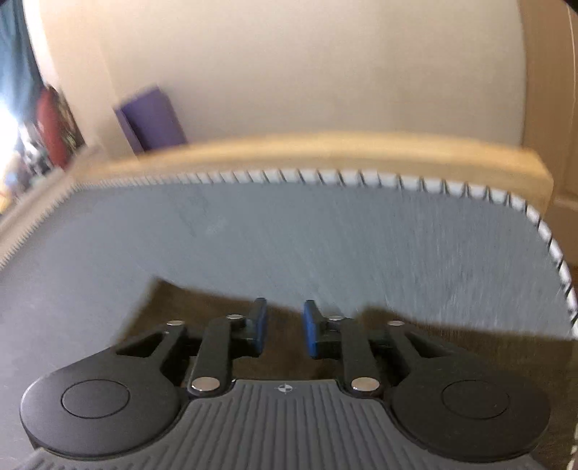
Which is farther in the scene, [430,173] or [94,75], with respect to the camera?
[94,75]

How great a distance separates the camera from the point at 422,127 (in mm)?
654

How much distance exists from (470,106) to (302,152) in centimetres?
53.8

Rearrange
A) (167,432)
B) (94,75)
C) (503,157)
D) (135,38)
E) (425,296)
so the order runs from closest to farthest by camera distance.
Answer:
(167,432) < (425,296) < (503,157) < (135,38) < (94,75)

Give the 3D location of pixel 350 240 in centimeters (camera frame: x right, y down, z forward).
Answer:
(8.3, -0.5, 32.5)

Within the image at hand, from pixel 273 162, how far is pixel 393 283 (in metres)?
0.302

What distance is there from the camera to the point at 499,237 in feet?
0.850

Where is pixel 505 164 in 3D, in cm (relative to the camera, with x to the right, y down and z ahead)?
(32.5, -11.8, 28.5)

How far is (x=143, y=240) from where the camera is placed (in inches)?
18.10

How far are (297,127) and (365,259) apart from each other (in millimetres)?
673

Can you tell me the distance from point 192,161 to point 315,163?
288 mm

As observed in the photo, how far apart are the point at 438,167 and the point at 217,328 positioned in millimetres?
377

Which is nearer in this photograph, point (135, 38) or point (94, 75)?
point (135, 38)

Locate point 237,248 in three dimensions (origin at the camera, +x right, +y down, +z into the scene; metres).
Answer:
(-0.061, 0.004, 0.369)

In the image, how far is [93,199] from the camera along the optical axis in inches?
29.81

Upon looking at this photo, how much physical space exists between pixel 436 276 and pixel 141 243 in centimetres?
46.8

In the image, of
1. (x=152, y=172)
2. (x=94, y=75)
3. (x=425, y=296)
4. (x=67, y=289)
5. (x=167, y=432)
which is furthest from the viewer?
(x=94, y=75)

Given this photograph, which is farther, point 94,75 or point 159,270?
point 94,75

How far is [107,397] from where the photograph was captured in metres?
0.047

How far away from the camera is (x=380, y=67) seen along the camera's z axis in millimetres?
587

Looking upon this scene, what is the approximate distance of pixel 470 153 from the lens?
32.5cm

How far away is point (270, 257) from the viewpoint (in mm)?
340

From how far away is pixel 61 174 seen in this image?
36.72 inches
